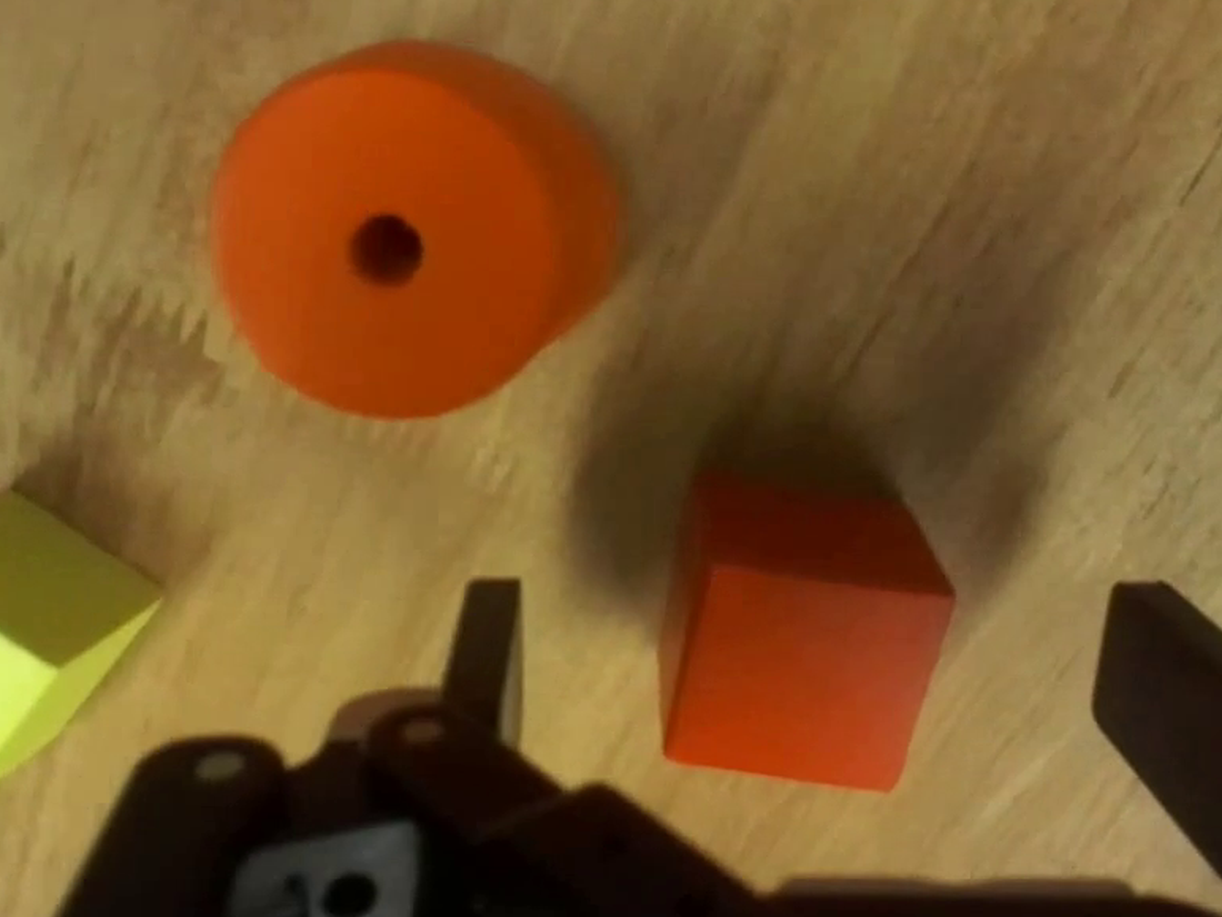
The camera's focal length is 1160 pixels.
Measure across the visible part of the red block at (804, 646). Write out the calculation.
Real size ≈ 4.2 cm
Edge pixels: (785, 780), (828, 488)
Size in pixels = sqrt((828 - 785)^2 + (780 - 488)^2) = 295 px
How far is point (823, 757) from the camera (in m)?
0.153
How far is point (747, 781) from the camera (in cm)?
19.4
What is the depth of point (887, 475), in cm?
17.1
